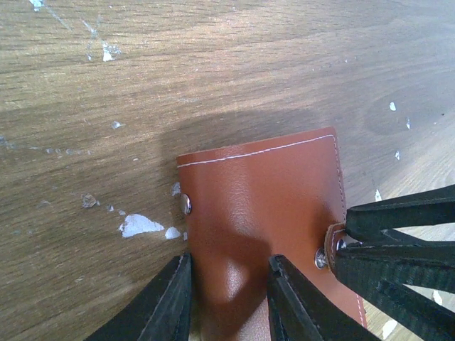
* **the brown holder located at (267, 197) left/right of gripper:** Right.
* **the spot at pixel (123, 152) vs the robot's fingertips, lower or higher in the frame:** Higher.
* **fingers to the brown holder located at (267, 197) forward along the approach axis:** 0.013 m.
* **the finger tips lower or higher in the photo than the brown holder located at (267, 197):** Lower.
